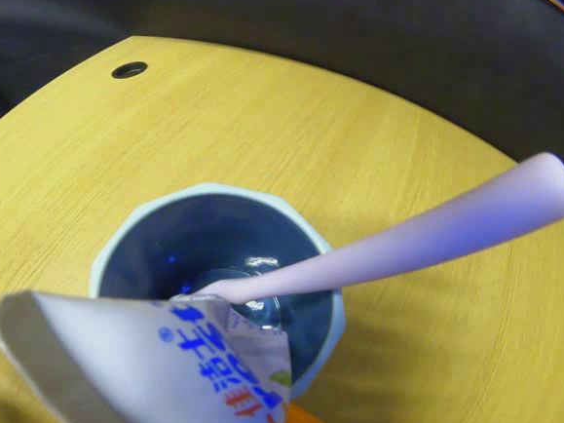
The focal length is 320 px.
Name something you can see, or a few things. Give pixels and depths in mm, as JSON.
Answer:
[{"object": "toothbrush", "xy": [423, 233], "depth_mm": 54}]

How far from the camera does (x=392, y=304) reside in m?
0.213

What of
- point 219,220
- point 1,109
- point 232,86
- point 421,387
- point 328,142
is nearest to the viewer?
point 219,220

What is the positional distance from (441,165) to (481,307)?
17.0 cm

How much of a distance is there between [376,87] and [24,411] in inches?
22.14

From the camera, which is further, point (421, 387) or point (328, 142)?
point (328, 142)

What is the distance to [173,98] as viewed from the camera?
338mm

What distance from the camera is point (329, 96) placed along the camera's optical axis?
36.2cm

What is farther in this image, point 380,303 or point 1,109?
point 1,109

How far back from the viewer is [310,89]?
0.368 meters

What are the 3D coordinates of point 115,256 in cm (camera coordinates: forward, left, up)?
(7.9, 4.7, -1.4)

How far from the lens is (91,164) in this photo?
0.881 feet

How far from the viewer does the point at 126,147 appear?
284mm

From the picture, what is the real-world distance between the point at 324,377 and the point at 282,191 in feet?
0.545

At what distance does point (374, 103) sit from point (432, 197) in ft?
0.529

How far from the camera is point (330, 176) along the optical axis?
27.8cm

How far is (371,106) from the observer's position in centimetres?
35.7

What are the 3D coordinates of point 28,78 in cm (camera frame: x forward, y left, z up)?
(50.4, 56.4, 40.4)
